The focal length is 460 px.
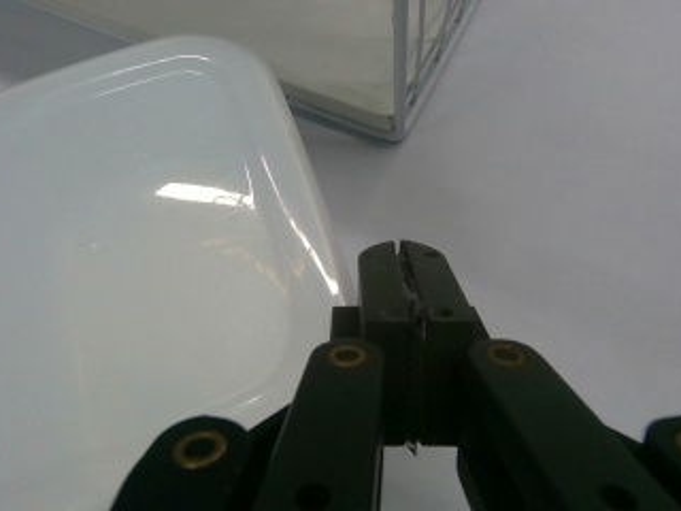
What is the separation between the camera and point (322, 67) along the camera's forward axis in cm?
19.6

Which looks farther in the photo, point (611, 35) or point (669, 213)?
point (611, 35)

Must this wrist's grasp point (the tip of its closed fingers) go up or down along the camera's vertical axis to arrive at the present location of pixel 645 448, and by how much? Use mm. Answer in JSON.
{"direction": "down", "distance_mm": 18}

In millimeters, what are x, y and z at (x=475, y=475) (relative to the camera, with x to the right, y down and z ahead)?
(20, 33, 68)

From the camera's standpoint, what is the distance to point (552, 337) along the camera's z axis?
16.1cm

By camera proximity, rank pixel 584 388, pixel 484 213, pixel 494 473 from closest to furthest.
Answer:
pixel 494 473, pixel 584 388, pixel 484 213

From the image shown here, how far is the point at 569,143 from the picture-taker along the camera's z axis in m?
0.186

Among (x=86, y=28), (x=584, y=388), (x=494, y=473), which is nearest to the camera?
(x=494, y=473)

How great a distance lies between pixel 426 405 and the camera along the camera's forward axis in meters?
0.077

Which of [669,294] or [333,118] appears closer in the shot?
[669,294]

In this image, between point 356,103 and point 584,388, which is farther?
point 356,103

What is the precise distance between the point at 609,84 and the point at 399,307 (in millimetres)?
175

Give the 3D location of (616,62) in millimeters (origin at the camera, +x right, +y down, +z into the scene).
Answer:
(121, -85, 197)

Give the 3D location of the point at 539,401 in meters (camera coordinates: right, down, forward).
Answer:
(0.026, 0.019, 0.059)

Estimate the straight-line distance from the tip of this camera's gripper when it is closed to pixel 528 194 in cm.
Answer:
9.7

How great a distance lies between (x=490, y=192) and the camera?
0.183 metres

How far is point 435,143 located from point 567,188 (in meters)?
0.056

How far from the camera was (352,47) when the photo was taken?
0.198 meters

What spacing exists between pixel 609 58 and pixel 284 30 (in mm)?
145

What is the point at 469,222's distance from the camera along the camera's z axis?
0.180 metres

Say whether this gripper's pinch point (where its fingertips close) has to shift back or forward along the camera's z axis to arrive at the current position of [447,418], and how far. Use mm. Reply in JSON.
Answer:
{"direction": "back", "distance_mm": 36}

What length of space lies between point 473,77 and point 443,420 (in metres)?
0.171

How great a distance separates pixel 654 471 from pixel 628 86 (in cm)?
19.1

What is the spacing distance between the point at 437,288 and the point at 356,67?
0.137 meters

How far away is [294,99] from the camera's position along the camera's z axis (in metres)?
0.202

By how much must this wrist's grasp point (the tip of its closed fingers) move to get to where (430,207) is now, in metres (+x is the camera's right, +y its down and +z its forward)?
(0.023, -0.026, 0.072)

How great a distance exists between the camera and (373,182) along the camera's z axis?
0.191 meters
